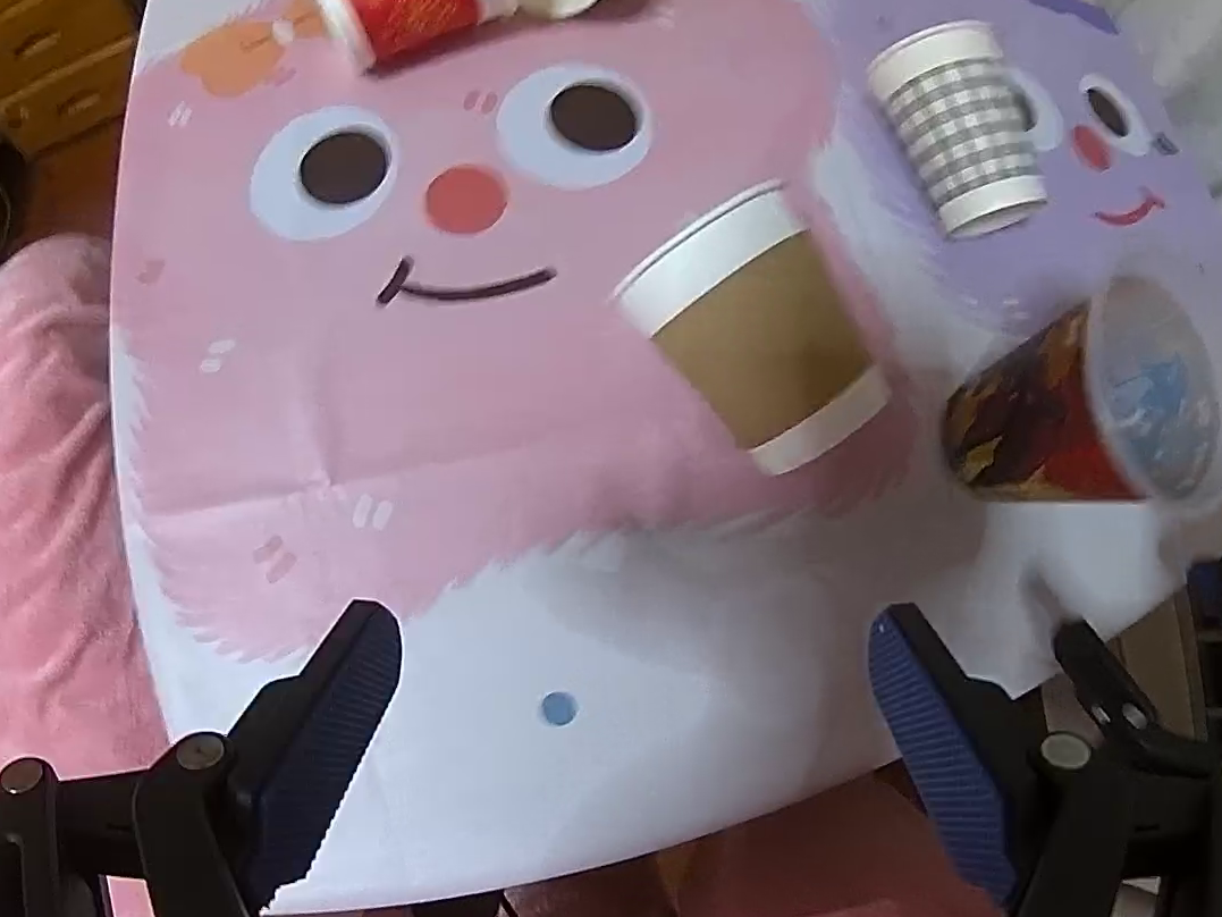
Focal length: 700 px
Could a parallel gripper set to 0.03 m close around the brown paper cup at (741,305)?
No
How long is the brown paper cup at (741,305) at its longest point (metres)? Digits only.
0.087
